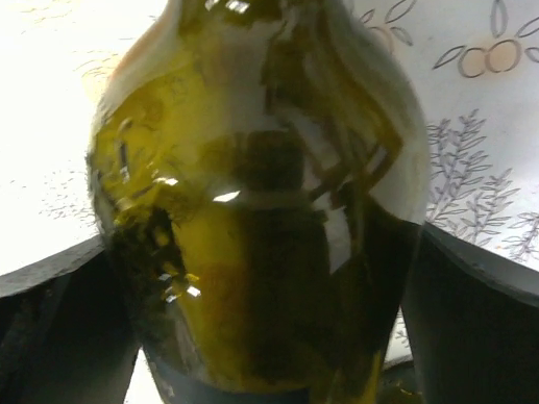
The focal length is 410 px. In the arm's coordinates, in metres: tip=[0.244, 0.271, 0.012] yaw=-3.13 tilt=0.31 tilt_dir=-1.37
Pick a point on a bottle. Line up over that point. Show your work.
Bottle: pixel (259, 158)
Going straight down, the gripper lands at: (272, 209)
Offset right in the picture ≈ 0.003 m
Offset up in the picture ≈ 0.059 m
Picture right, in the arm's axes = (cos(yaw), sin(yaw)) = (cos(-3.13), sin(-3.13)) = (-1.000, -0.012)
Picture up, in the arm's axes = (-sin(yaw), cos(yaw)) = (0.012, -1.000)
Move = offset right × picture right + offset up × picture up = 0.003 × (-1.000, -0.012) + 0.059 × (0.012, -1.000) = (-0.002, -0.059) m
New position = tip + move = (0.244, 0.271) + (-0.002, -0.059) = (0.242, 0.212) m
Length of the move = √((-0.002)² + (-0.059)²) = 0.059 m
Lined up already (within 0.02 m)? 0.059 ≥ 0.02, so no
